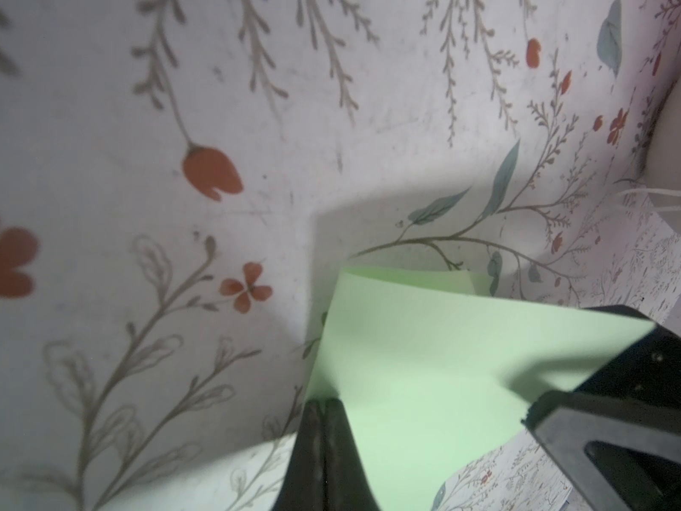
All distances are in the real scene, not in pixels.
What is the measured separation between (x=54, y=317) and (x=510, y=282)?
0.545ft

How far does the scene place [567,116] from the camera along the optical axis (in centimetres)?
12.4

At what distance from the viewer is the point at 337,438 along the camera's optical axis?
2.93 inches

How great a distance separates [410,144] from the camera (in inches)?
3.26

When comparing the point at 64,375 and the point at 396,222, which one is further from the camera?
the point at 396,222

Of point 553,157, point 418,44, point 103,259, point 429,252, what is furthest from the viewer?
point 553,157

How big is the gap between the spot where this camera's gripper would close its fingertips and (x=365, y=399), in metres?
0.017

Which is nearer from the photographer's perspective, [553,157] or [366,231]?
[366,231]

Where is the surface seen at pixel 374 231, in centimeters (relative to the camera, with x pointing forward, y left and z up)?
(8.6, -1.0, 0.7)

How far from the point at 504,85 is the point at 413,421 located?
0.403 ft

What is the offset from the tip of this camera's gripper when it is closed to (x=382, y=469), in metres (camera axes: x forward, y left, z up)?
(0.036, -0.024, -0.040)

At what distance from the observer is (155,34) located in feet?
0.150

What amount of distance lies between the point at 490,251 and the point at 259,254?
10.1 centimetres

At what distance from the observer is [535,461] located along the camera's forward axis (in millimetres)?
309

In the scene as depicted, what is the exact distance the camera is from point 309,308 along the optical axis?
0.082 meters

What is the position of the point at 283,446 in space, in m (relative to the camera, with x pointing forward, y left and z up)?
(0.095, 0.019, -0.059)

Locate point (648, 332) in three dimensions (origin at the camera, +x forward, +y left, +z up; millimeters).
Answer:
(132, -133, -31)

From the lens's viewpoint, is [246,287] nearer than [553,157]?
Yes

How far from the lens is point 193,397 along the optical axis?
0.232 ft

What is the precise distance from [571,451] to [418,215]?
0.086m

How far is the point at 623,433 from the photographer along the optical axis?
3.51 inches

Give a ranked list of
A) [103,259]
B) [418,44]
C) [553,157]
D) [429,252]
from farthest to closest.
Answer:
[553,157] > [429,252] > [418,44] > [103,259]

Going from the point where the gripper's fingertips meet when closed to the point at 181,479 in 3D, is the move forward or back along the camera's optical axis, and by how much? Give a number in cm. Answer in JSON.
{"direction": "back", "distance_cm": 1.7}

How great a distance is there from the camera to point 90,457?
0.202ft

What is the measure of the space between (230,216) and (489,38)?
9.0 cm

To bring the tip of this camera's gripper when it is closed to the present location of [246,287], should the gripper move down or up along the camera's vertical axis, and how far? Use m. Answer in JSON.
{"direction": "up", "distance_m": 0.043}

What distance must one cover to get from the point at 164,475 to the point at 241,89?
9.1cm
